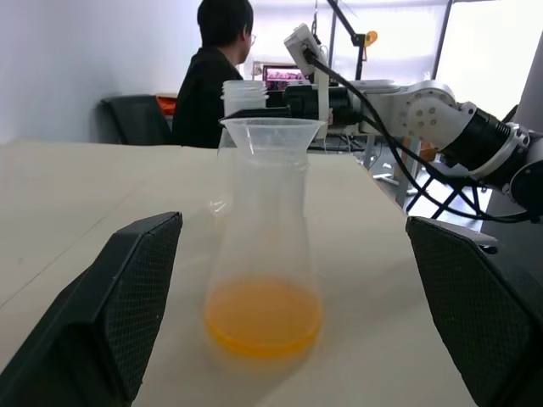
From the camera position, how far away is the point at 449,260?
0.080 metres

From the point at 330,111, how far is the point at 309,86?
3.1 cm

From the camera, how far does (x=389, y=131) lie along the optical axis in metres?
0.327

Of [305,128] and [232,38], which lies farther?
[232,38]

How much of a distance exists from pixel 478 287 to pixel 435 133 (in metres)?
0.284

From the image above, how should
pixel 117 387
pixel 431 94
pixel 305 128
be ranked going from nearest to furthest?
1. pixel 117 387
2. pixel 305 128
3. pixel 431 94

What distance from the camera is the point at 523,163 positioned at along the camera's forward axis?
0.974 ft

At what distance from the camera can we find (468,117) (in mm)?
304

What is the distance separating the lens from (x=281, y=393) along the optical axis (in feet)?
0.616

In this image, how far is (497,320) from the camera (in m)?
0.063

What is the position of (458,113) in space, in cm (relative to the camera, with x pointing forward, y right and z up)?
(30.4, 17.5, 8.4)

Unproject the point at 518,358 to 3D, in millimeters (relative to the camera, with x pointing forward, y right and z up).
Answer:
(59, 45, -28)

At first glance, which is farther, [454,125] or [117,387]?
[454,125]

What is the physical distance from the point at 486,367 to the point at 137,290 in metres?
0.073

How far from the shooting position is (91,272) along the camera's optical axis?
0.211 ft

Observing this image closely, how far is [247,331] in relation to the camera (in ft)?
0.738

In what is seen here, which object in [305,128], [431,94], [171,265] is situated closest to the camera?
[171,265]

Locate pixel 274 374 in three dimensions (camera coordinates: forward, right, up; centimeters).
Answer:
(20.0, 0.3, -10.3)

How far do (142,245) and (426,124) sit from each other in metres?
0.309

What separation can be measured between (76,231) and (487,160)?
0.422m

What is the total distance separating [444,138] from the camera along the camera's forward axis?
31.4 centimetres
